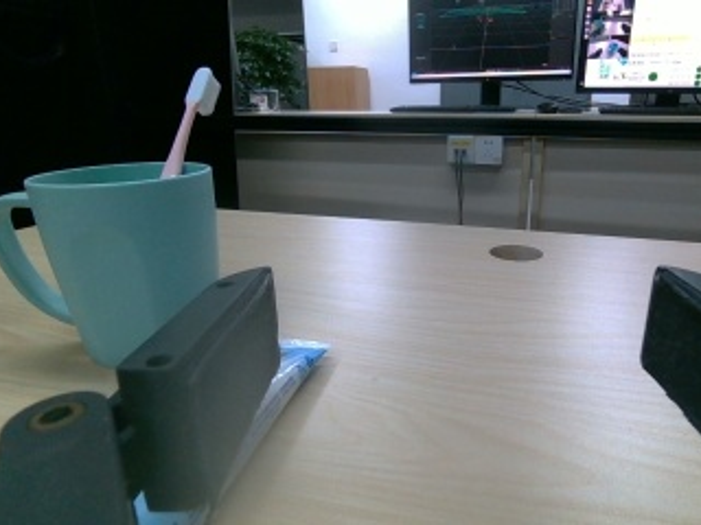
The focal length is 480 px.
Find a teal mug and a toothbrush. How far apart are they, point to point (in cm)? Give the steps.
Teal mug: pixel (125, 222), depth: about 22.4 cm
Toothbrush: pixel (202, 92), depth: about 30.3 cm
Offset in the image plane: about 8.9 cm
Depth offset = 30.3 - 22.4 = 7.9 cm
Distance = sqrt(offset in the image plane^2 + depth offset^2) = sqrt(8.9^2 + 7.9^2) = 11.9 cm
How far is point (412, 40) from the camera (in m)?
1.759
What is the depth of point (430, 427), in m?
0.210
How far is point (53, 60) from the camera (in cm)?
121.7
